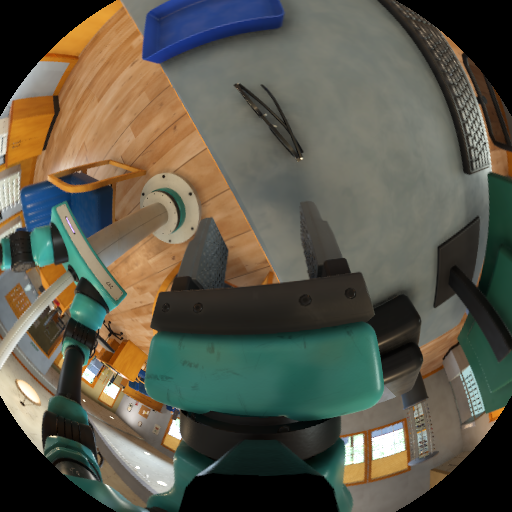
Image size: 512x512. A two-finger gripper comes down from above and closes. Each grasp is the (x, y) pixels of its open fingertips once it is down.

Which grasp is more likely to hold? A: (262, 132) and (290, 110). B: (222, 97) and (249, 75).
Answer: A

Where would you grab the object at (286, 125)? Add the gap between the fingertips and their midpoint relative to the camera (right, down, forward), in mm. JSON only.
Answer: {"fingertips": [[257, 128], [290, 111]], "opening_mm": 51, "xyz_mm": [24, -181, 183]}

